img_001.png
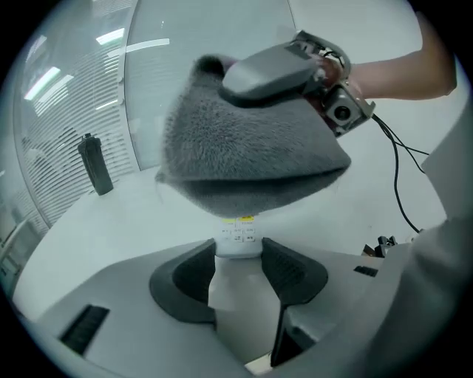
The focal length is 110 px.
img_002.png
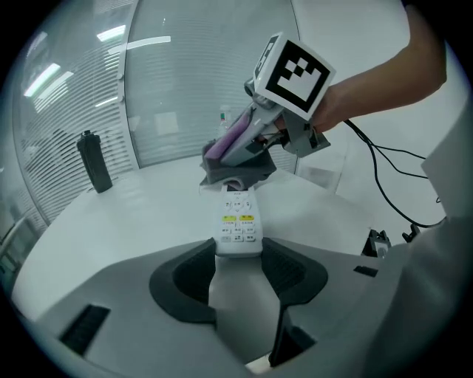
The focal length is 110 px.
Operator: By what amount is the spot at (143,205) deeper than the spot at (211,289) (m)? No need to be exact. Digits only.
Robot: 0.10
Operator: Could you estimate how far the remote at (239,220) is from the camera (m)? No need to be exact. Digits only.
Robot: 0.11
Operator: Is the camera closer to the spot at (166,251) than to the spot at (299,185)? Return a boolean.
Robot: true
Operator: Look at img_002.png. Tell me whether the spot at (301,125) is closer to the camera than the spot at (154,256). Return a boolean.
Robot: false
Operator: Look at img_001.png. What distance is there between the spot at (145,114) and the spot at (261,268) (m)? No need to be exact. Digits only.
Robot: 0.63
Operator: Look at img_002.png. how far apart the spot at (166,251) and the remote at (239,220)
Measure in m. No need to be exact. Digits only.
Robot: 0.07
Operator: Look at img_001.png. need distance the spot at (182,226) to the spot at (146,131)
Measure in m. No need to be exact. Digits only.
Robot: 0.50
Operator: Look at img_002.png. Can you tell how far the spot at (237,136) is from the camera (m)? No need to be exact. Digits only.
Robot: 0.15
